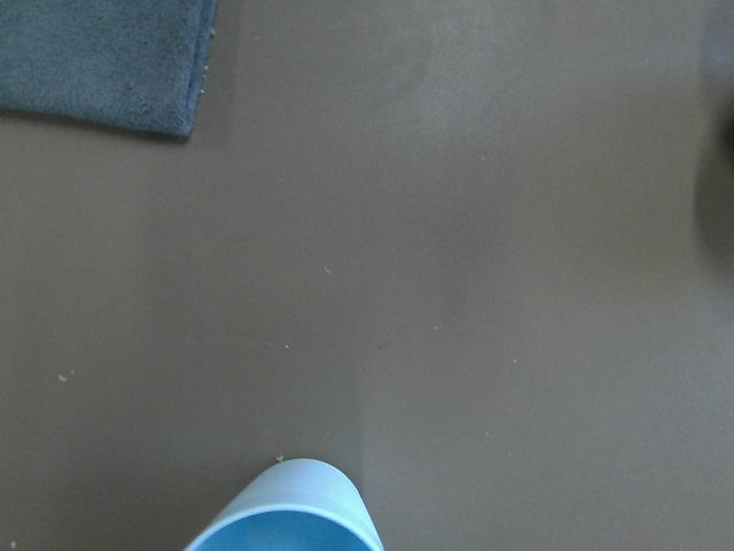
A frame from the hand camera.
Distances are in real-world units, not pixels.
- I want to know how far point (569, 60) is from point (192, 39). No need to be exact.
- 18 centimetres
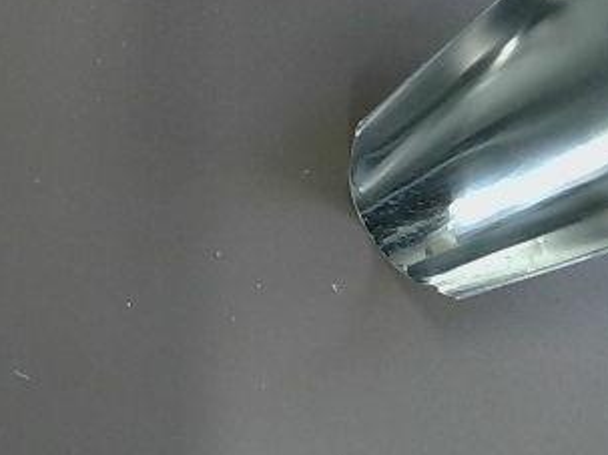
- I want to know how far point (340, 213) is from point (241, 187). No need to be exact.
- 4 centimetres
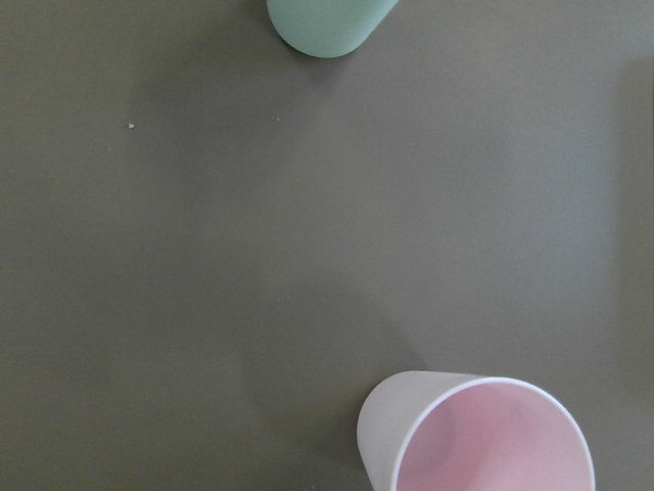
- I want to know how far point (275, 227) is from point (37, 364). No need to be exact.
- 12 centimetres
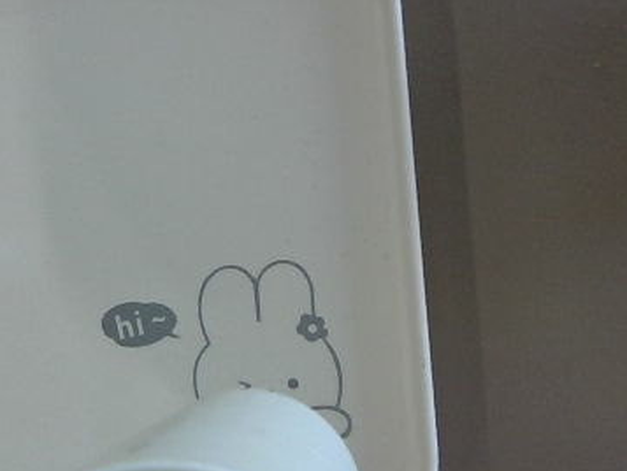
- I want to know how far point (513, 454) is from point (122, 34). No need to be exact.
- 20 centimetres
